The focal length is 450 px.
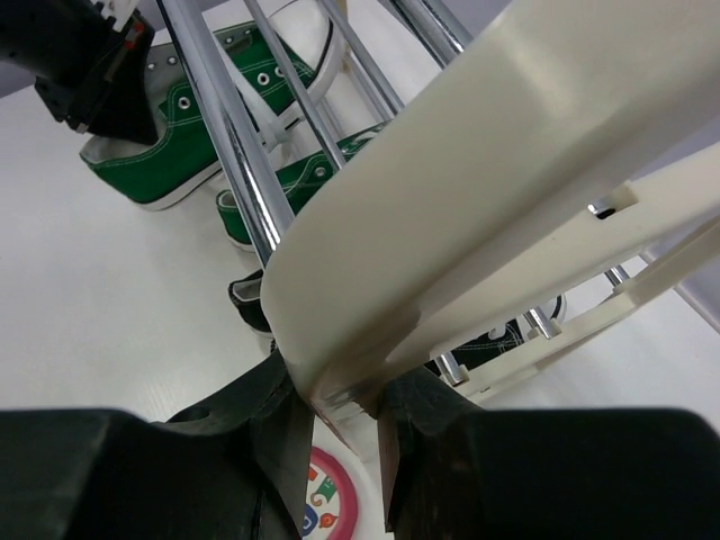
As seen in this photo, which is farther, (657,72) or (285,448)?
(285,448)

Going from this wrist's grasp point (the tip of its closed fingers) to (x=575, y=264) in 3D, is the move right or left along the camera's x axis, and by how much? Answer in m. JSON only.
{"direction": "right", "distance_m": 0.060}

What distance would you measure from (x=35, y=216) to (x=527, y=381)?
57.0 cm

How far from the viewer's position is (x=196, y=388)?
42.1cm

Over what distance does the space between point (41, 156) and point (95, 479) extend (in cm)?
66.3

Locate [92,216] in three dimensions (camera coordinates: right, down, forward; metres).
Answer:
(-0.312, -0.066, 0.510)

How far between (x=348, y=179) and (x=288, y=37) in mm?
340

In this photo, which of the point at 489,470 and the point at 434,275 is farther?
the point at 434,275

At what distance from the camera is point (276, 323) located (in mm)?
92

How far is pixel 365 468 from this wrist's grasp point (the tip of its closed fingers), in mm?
279

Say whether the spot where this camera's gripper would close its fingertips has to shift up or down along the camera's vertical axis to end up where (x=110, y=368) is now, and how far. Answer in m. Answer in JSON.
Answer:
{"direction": "down", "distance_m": 0.074}

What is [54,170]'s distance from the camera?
0.54 metres

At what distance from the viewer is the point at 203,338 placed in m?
0.44

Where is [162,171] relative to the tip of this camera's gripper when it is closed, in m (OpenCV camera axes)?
(-0.170, -0.109, 0.239)

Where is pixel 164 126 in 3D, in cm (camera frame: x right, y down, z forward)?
(-16.6, -12.3, 37.1)

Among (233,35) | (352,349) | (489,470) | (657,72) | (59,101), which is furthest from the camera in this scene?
(233,35)

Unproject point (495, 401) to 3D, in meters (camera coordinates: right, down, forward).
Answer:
(0.122, 0.117, 0.405)

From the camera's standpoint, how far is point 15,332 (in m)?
0.45

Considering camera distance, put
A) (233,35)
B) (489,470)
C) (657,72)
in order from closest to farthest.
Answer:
(489,470) < (657,72) < (233,35)

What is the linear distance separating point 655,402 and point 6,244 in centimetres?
69.4

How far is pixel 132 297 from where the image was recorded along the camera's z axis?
1.524ft

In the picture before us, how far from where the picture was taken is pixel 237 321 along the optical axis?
448mm

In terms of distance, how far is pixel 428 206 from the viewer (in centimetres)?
7.0

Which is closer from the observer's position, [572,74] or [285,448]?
[572,74]

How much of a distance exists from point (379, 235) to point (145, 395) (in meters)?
0.42

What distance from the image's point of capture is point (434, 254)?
0.07 metres

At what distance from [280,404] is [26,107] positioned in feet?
2.32
